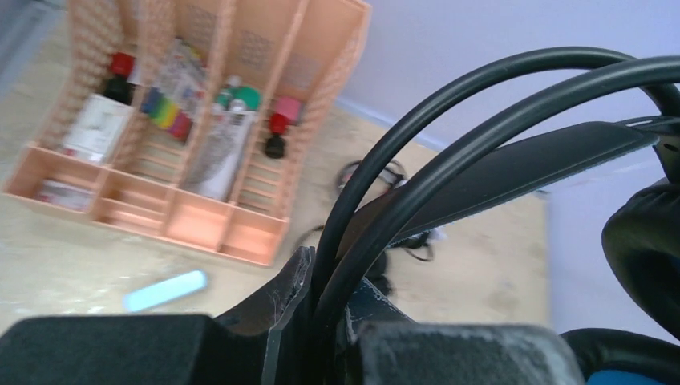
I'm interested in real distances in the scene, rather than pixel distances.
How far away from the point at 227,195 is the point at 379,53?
351 mm

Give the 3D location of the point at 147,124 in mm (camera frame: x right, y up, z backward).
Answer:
(-313, 112, -540)

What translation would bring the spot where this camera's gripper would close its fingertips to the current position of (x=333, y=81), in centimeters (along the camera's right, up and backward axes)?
(-1.0, 18.9, -34.5)

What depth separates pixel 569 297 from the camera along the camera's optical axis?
31.56 inches

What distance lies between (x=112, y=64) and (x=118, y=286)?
13.26 inches

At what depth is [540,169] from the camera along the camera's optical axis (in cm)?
9.8

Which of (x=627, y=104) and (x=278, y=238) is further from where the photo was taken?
(x=627, y=104)

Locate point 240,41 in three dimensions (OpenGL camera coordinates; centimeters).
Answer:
(-16.5, 24.4, -54.1)

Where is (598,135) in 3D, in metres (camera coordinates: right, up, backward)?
(0.075, 0.018, -0.101)

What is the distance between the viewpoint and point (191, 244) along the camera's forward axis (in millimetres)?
494

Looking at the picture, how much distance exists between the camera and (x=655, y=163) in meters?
0.739

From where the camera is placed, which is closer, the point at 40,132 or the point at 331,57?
the point at 40,132

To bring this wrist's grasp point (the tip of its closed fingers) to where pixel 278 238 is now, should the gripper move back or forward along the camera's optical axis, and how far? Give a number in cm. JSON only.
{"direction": "forward", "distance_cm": 38.0}

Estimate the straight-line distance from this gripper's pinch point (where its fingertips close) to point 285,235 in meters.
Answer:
0.464

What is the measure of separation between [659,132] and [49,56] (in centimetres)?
71.7

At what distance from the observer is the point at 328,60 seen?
0.544 metres

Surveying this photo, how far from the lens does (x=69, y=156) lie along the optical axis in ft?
1.513

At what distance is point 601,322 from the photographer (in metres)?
0.725

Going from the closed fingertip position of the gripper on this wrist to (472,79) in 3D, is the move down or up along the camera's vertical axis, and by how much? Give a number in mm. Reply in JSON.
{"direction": "up", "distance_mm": 57}

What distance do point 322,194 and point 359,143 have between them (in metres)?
0.147

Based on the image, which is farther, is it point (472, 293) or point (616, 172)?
point (616, 172)

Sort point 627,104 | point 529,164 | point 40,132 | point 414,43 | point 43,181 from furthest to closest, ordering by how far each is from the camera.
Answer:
1. point 627,104
2. point 414,43
3. point 43,181
4. point 40,132
5. point 529,164

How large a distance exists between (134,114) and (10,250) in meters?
0.233

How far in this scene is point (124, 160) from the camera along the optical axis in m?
0.490

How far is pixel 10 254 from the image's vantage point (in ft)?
1.439

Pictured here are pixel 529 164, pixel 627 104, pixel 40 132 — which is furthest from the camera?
pixel 627 104

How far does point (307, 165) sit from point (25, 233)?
0.421 metres
